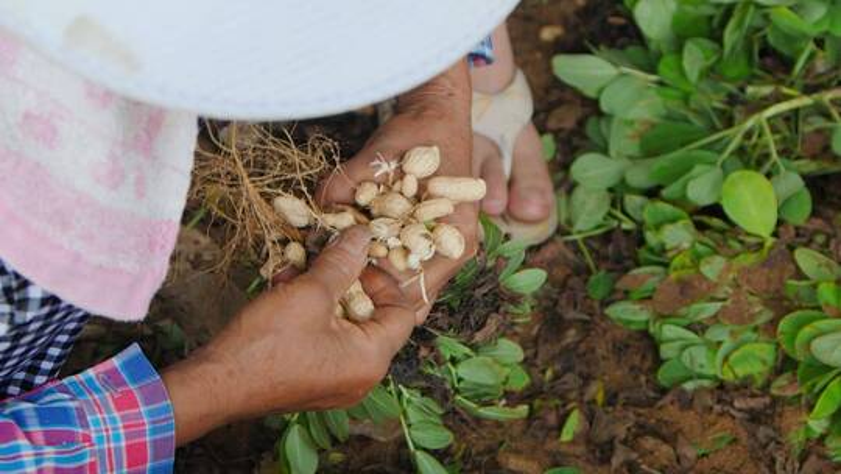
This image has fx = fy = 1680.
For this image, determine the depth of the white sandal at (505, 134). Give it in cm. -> 131.3 cm.
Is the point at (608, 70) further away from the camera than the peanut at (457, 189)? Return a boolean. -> True
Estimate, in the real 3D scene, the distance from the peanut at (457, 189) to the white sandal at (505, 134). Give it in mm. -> 280 mm.
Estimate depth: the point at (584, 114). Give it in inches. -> 54.3 in.
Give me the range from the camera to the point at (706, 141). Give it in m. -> 1.271 m.
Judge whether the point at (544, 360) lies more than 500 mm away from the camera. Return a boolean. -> True
